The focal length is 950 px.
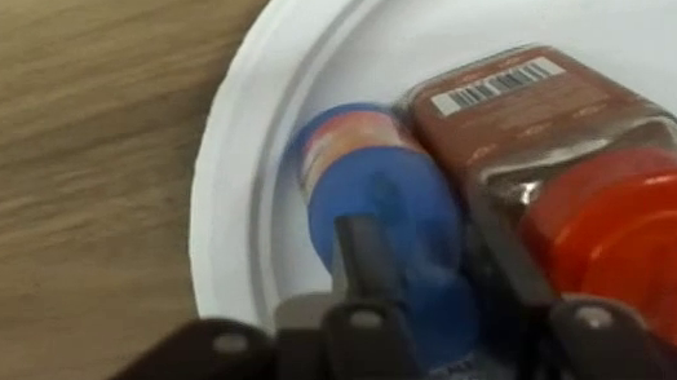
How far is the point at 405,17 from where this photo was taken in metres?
0.251

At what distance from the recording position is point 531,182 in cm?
18.5

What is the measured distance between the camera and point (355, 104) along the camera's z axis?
0.820ft

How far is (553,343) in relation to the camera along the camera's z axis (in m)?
0.130

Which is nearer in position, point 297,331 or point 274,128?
point 297,331

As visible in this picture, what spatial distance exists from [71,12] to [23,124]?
34 millimetres

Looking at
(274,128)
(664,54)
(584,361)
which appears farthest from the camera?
(664,54)

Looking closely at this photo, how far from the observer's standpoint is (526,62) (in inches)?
9.48

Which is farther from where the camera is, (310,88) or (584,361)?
(310,88)

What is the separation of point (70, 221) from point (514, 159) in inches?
5.26

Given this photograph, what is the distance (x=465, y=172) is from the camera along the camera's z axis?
7.88 inches

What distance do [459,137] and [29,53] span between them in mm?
118

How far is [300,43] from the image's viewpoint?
236 millimetres

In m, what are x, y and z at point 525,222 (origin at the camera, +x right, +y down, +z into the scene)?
(0.034, 0.006, 0.179)

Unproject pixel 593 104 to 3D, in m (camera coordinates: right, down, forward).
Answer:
(0.053, -0.018, 0.203)

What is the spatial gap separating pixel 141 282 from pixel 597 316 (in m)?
0.169

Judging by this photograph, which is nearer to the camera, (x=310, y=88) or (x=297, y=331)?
(x=297, y=331)

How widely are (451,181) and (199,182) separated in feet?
0.231

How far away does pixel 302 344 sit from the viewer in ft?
0.426

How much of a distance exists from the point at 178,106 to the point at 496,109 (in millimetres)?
89

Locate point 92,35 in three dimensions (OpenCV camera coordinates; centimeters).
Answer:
(-6.6, -4.2, 24.9)

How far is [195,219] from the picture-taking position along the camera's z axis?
246mm

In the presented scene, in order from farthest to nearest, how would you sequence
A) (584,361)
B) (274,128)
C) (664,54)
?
(664,54)
(274,128)
(584,361)
